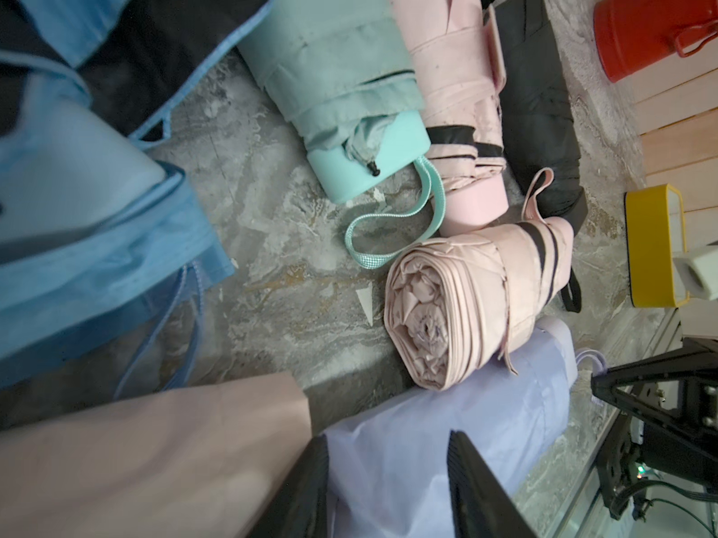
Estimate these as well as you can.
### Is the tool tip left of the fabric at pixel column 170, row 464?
no

